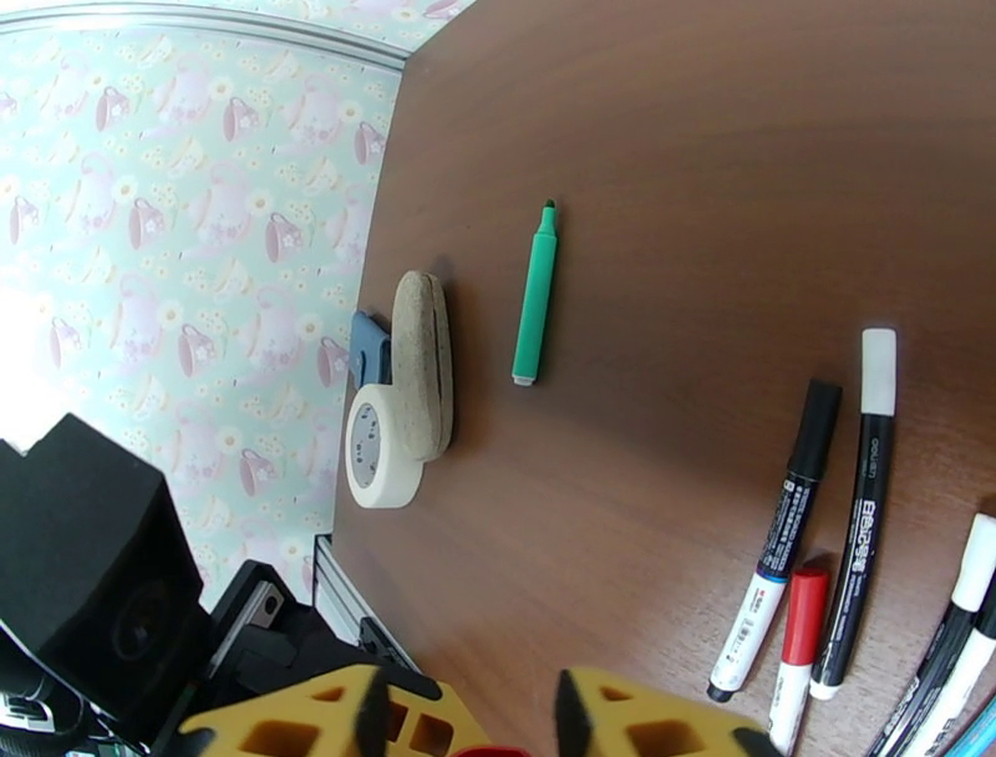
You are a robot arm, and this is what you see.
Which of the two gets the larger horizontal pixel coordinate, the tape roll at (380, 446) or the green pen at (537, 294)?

the green pen

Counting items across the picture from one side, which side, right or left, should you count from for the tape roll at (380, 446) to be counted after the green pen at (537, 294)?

right

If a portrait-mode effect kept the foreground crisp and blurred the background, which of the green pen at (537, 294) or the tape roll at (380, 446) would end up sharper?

the green pen

